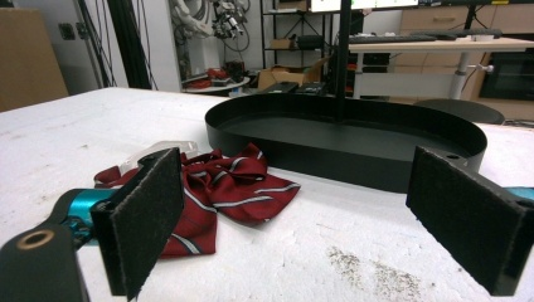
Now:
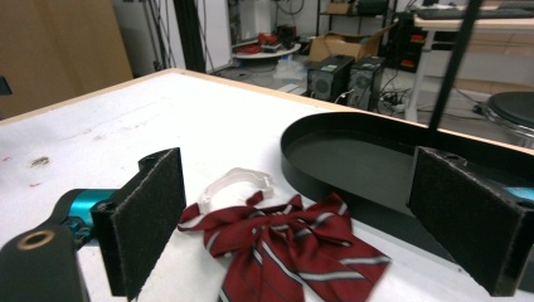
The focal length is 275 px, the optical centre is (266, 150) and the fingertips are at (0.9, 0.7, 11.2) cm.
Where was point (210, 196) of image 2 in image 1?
[132, 160]
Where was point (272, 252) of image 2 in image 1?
[191, 194]
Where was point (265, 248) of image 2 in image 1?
[185, 192]
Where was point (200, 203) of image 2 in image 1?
[121, 166]
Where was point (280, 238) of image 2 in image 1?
[198, 182]
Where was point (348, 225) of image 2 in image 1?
[263, 166]
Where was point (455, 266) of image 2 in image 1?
[357, 187]
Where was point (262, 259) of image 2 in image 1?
[184, 202]
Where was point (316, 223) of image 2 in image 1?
[232, 166]
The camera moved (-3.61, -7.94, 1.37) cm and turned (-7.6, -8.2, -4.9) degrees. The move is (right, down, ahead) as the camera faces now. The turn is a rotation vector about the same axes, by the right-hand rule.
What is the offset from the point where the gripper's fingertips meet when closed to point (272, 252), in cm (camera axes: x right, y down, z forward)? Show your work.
In image 1: (191, 194)
Lens distortion: small
With the camera's turn undone = (191, 194) rotated by (7.6, 8.2, 4.9) degrees = (231, 152)
Parallax in y = 152 - 252 = -100 px
Pixels from centre = 152 - 150 = 2 px
Depth = (focal length * move down - pixels from centre * move ahead) / parallax = (275 * (-7.94) - 2 * 1.37) / (-100) = (-2183.5 - 2.74) / (-100) = -2186.24 / (-100) = 21.9 cm
Right of the camera = (x - centre x) * depth / focal length = (272 - 266) * 21.9 / 275 = 0.5 cm
Down from the camera = (y - centre y) * depth / focal length = (252 - 150) * 21.9 / 275 = 8.1 cm
From the fingertips = (right, down, depth) - fingertips = (0.5, 8.1, 21.9) - (0.9, 0.7, 11.2) = (-0.4, 7.4, 10.7) cm
Between the fingers? no
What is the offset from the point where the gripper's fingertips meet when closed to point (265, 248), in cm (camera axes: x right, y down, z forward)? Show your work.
In image 1: (185, 192)
Lens distortion: small
With the camera's turn undone = (185, 192) rotated by (7.6, 8.2, 4.9) degrees = (225, 149)
Parallax in y = 149 - 248 = -99 px
Pixels from centre = 149 - 150 = -1 px
Depth = (focal length * move down - pixels from centre * move ahead) / parallax = (275 * (-7.94) - (-1) * 1.37) / (-99) = (-2183.5 - (-1.37)) / (-99) = -2182.13 / (-99) = 22.0 cm
Right of the camera = (x - centre x) * depth / focal length = (265 - 266) * 22.0 / 275 = -0.1 cm
Down from the camera = (y - centre y) * depth / focal length = (248 - 150) * 22.0 / 275 = 7.8 cm
From the fingertips = (right, down, depth) - fingertips = (-0.1, 7.8, 22.0) - (0.9, 0.7, 11.2) = (-1.0, 7.1, 10.8) cm
Between the fingers? no
